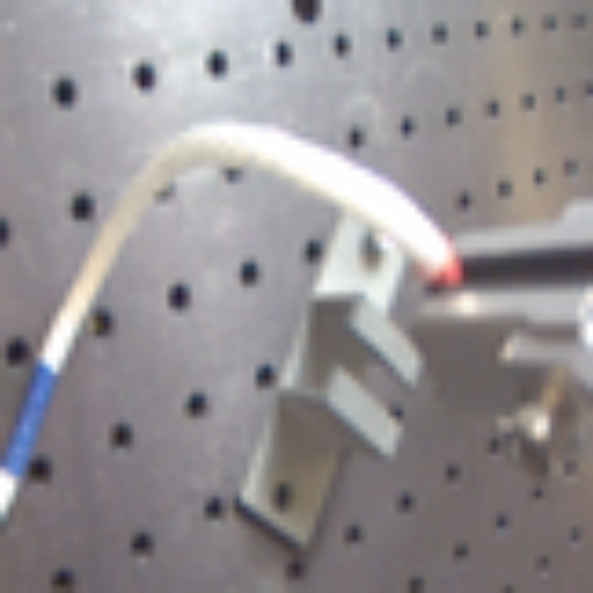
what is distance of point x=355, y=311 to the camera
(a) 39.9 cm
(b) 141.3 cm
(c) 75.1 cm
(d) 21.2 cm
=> d
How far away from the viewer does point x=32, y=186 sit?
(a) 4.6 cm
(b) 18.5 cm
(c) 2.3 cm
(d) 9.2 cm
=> b
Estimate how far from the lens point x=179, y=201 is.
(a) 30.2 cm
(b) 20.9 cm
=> b
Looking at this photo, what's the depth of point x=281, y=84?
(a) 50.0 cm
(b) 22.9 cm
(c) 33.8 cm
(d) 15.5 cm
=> b
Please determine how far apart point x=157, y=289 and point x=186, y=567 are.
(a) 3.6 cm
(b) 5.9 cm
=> b
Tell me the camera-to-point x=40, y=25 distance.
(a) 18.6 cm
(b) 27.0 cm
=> a
